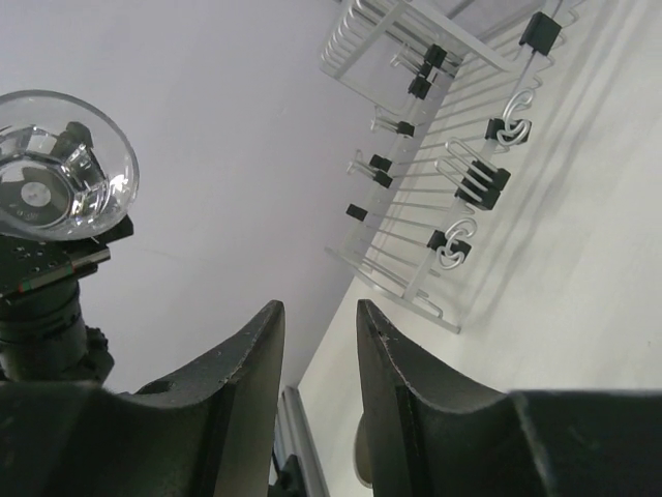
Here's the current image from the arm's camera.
I want to know how far point 292,398 is from the camera. I need it in centimeters. Reply in plain English. -> It's roughly 76.2cm from the lens.
Point 521,129 — depth (centimeters)? Reply in plain English. -> It's about 36.4cm away.
Less than 10cm between the lens and the held cup at 57,167? Return a boolean. -> False
Work out how much farther point 308,371 lies from the camera than point 567,32 does. I need it in centimeters. Reply in plain English. -> I'd say 28.6cm.
If I'm looking through this camera, how far away is point 56,284 (centimeters)? Reply in plain English. -> Roughly 24.4cm from the viewpoint.
How far is point 281,90 from where the picture was taken (centimeters)? Reply in plain English. -> Roughly 74.2cm from the viewpoint.
Give the depth of point 463,167 relative to the camera. I need it in centimeters. Reply in plain English. -> Around 41.2cm.
